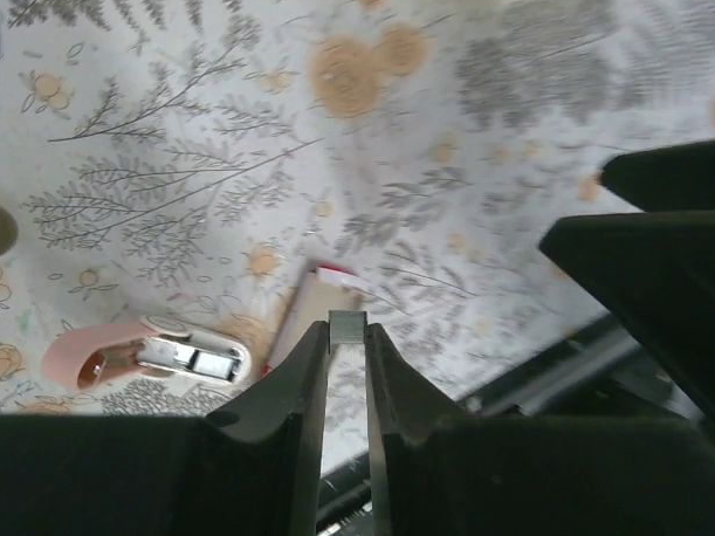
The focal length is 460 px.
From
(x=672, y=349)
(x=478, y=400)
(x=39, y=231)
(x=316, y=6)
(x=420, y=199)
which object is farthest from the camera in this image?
(x=478, y=400)

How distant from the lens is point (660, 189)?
0.18 m

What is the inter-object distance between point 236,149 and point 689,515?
252mm

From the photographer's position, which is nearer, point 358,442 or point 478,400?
point 358,442

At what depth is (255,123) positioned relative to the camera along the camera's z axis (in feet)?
0.83

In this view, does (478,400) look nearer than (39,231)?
No

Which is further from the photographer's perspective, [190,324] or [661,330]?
[190,324]

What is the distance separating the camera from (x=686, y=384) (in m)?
0.12

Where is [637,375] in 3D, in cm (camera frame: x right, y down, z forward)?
(24.7, 9.5, 39.7)

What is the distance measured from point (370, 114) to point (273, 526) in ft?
0.83

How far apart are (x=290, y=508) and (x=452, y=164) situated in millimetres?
275

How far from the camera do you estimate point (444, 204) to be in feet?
1.01

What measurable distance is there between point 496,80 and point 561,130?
6.8cm

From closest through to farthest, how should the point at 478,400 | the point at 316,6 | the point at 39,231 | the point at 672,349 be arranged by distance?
the point at 672,349
the point at 39,231
the point at 316,6
the point at 478,400

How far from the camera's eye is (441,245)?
0.31m

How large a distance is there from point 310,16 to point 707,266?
0.23 m

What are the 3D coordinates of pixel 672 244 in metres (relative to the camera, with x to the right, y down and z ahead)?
(0.082, -0.006, 0.117)

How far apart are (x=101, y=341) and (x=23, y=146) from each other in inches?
4.19

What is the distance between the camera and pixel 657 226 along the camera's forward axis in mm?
118

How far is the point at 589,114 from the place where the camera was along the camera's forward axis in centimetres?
34.5

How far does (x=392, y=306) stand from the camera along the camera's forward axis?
0.30 metres

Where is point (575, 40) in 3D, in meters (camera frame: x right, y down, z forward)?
(0.158, -0.165, 0.329)

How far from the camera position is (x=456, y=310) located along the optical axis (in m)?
0.33
